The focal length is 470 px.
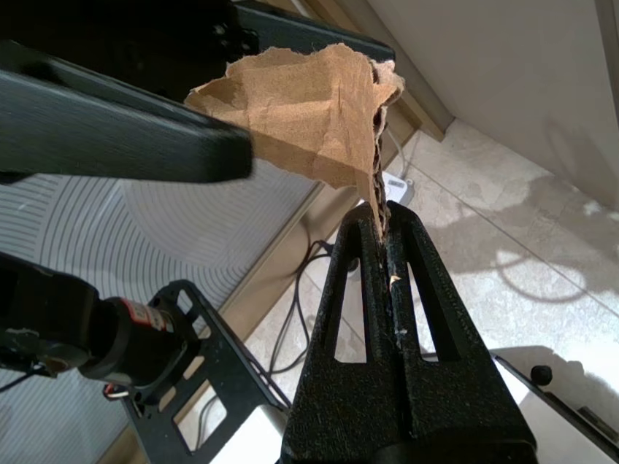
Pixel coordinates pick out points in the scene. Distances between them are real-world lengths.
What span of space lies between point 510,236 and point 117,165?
799 mm

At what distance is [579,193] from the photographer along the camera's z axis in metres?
0.760

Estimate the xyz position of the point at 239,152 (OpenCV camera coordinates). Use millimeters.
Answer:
(-18, -20, 121)

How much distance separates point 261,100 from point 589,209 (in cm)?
77.3

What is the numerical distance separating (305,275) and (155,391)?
56.6 cm

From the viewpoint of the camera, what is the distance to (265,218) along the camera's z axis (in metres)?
0.975

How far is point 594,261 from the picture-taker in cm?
71.5

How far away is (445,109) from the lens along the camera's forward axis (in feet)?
3.068

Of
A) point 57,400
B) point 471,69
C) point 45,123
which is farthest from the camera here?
point 57,400

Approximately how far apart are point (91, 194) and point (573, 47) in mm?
694

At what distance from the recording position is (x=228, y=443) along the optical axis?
1.454 feet

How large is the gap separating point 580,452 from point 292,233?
2.241 ft

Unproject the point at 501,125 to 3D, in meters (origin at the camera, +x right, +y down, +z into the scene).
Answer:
(0.317, -0.176, 0.761)

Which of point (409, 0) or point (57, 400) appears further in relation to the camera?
point (57, 400)

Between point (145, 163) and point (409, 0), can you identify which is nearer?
point (145, 163)

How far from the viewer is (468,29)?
0.515 m

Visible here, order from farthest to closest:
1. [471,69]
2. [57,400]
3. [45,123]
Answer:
[57,400], [471,69], [45,123]

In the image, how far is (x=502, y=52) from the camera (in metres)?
0.505

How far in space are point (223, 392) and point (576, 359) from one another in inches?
21.05

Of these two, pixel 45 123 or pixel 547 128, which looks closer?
pixel 45 123

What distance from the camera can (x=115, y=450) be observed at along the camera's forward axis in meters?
1.147

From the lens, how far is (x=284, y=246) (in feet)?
3.368

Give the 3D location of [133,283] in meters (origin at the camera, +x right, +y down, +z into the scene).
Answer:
(-0.331, 0.097, 0.909)
